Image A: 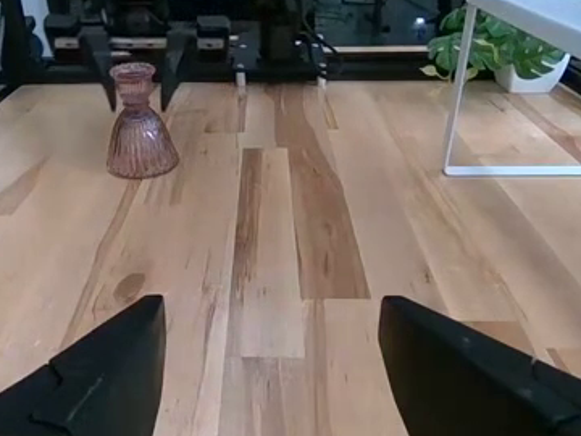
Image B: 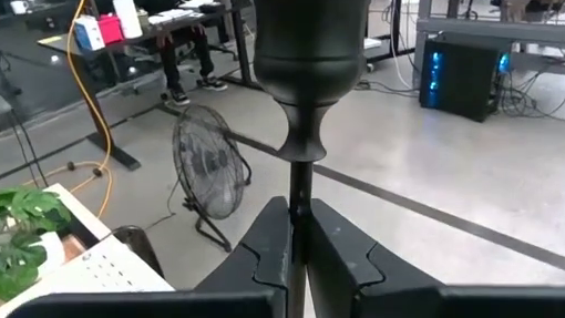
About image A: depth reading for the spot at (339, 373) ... 11.2 in.
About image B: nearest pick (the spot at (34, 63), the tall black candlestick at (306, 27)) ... The tall black candlestick at (306, 27).
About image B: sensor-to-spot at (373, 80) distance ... 117.9 in.
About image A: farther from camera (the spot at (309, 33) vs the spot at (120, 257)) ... The spot at (309, 33).
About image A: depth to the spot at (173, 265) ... 14.0 in.
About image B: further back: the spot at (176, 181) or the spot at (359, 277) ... The spot at (176, 181).
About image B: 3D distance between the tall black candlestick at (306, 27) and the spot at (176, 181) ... 82.6 in.
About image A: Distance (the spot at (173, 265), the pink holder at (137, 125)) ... 6.5 in.
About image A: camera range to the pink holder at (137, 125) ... 18.0 in.
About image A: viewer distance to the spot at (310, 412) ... 10.3 in.
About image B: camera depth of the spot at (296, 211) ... 3.7 in.
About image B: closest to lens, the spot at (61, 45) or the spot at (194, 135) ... The spot at (194, 135).
